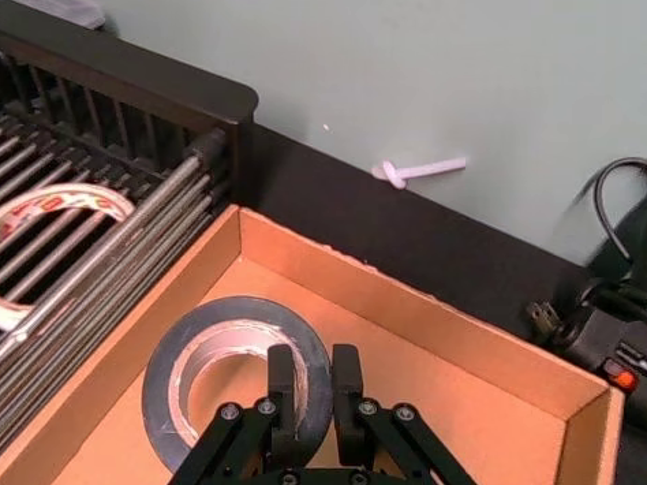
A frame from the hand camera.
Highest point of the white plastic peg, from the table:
3.4 centimetres
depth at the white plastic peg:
36.3 centimetres
